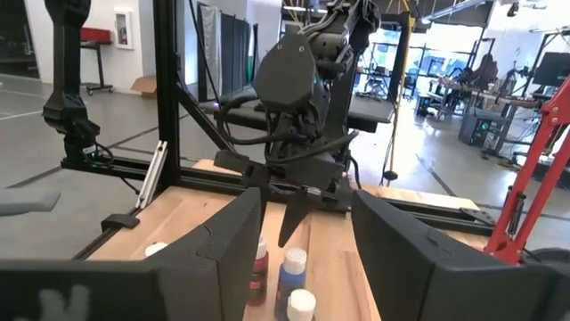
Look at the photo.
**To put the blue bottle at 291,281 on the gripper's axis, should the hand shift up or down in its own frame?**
down

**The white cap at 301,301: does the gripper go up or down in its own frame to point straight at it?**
down

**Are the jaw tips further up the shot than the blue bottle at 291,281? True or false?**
true

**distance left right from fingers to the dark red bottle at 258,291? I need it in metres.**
left by 0.042 metres

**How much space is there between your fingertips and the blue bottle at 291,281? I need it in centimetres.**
about 26.1 centimetres

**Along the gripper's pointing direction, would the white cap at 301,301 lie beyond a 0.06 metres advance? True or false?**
true

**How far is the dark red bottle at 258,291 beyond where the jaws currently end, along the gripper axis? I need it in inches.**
about 7.8 inches

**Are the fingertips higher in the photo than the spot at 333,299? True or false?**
true

